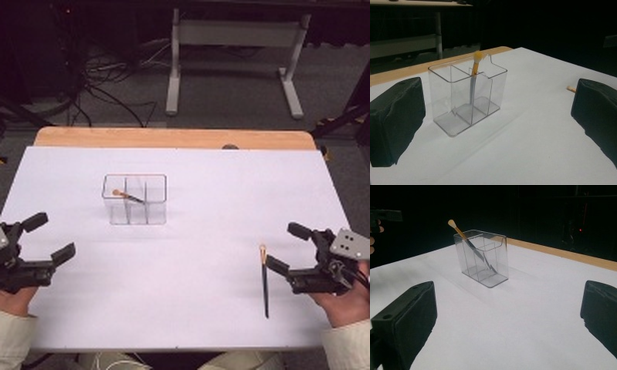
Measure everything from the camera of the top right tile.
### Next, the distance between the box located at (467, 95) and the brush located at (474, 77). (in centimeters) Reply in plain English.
The vector from the box located at (467, 95) to the brush located at (474, 77) has a length of 3.0 cm.

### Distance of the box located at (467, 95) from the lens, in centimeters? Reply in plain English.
The range from the camera to the box located at (467, 95) is 24.9 cm.

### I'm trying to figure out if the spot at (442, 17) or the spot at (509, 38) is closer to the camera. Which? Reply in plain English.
Between the spot at (442, 17) and the spot at (509, 38), the one closer to the camera is the spot at (509, 38).

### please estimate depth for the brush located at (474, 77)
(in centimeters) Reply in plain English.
Looking through the camera, the brush located at (474, 77) is about 24.2 cm away.

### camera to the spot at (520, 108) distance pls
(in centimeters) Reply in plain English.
In camera coordinates, the spot at (520, 108) has a depth of 36.1 cm.

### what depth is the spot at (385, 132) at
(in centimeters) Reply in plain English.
The photo places the spot at (385, 132) at a depth of 6.1 cm.

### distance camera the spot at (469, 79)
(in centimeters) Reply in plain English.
The spot at (469, 79) is at a depth of 23.6 cm.

